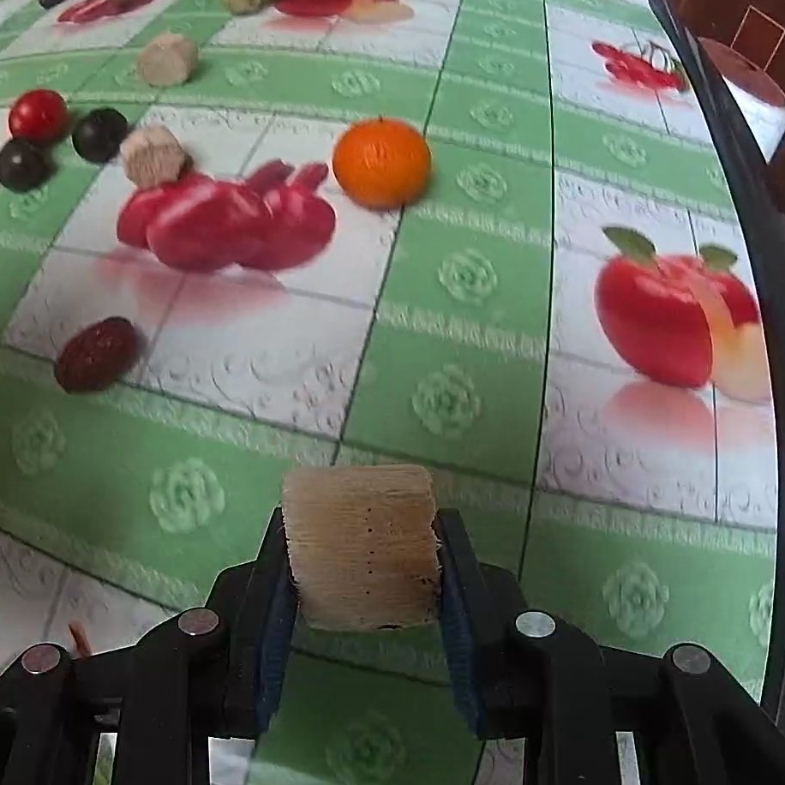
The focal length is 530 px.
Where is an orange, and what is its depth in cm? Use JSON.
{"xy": [380, 160], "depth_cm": 16.8}
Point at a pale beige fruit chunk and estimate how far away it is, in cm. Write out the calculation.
Position in the image: (362, 540)
Edges: (289, 552), (436, 542)
Apparent span = √((436 − 289)² + (552 − 542)²) = 147 px
Actual span ≈ 2.8 cm
Distance = focal length × actual span / apparent span = 530 × 2.8 / 147 = 10.1 cm
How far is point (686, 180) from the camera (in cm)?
20.4
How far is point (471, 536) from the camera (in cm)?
14.0
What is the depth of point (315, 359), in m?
0.16
